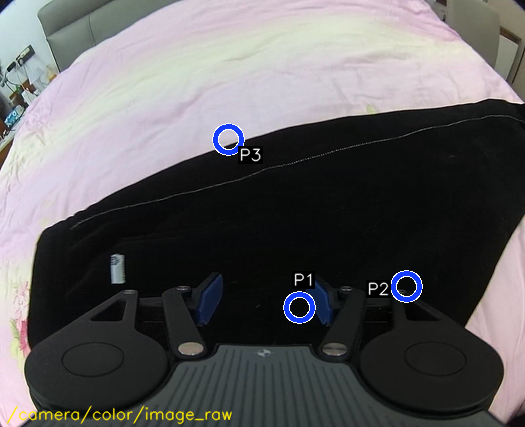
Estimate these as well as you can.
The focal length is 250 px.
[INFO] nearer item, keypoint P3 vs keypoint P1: keypoint P1
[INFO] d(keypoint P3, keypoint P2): 11.2 in
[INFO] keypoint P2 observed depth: 7.9 in
